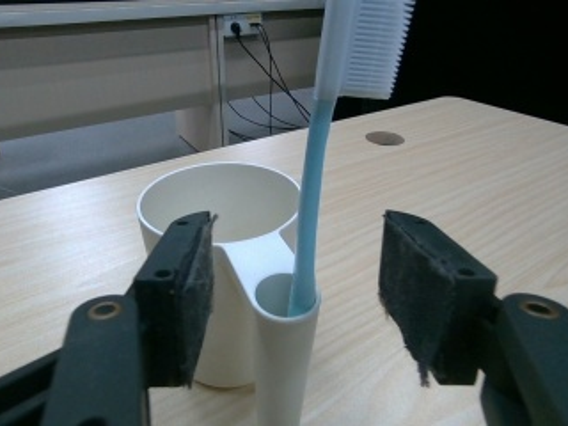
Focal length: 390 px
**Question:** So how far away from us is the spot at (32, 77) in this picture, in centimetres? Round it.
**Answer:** 129 centimetres from the camera.

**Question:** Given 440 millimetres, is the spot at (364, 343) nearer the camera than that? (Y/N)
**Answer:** Y

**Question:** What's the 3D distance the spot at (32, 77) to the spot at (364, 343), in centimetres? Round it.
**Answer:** About 151 centimetres apart.

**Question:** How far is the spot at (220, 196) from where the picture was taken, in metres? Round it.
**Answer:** That's 0.21 metres.

